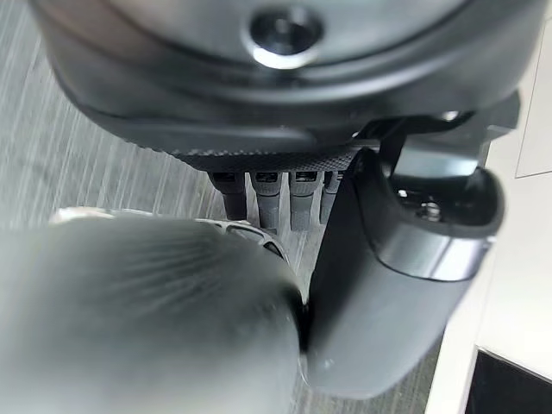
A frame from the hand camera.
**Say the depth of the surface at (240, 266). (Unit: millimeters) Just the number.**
92

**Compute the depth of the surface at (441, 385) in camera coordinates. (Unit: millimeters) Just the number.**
641

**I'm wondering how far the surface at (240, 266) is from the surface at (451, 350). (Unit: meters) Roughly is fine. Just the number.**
0.75

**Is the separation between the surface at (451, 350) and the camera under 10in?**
nope

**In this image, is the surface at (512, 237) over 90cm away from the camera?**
nope

